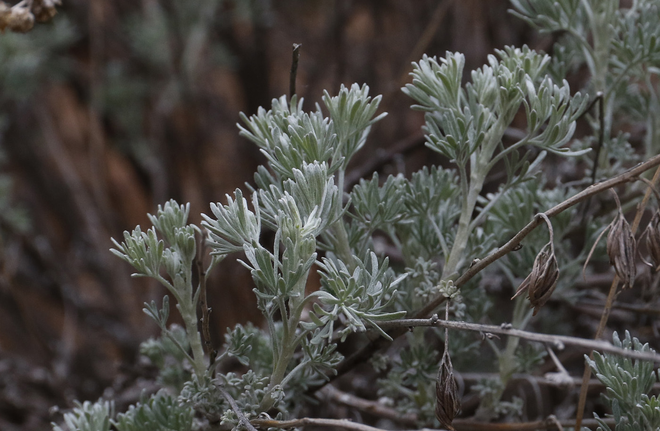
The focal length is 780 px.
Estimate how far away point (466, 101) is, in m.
0.213
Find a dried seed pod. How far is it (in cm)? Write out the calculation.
Location: (622, 249)
Endpoints: (617, 198), (627, 287)
Apparent span = √((627 − 617)² + (287 − 198)²) = 90 px
Real span ≈ 2.1 cm
Distance from the camera = focal length × real span / apparent span = 780 × 2.1 / 90 = 18.2 cm
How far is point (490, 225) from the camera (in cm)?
24.1
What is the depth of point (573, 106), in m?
0.200
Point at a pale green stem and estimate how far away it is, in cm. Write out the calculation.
Location: (285, 344)
Endpoints: (267, 410), (305, 277)
Apparent span = √((305 − 267)² + (410 − 277)²) = 138 px
Real span ≈ 3.5 cm
Distance from the camera = focal length × real span / apparent span = 780 × 3.5 / 138 = 19.8 cm
